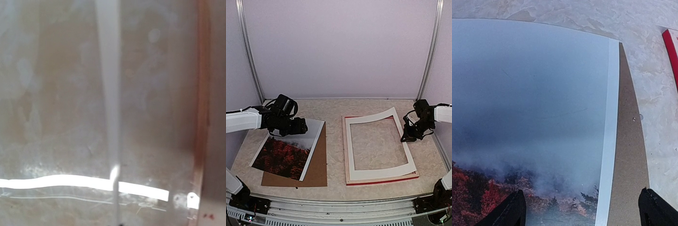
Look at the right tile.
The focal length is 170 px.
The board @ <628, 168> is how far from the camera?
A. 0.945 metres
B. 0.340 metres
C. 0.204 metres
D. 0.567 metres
C
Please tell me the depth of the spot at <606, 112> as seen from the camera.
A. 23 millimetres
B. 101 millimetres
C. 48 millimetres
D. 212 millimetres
D
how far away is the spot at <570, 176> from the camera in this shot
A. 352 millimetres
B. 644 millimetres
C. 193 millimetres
C
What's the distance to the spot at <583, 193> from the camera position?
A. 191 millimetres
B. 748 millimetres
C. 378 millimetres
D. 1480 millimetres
A
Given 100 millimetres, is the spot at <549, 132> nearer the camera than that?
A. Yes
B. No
B
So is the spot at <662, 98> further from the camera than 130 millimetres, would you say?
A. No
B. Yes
B
